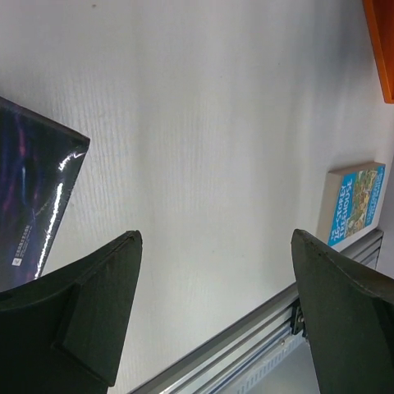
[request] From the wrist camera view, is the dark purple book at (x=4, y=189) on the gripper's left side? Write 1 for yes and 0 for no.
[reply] 1
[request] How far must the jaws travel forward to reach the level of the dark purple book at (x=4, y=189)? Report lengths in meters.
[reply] 0.03
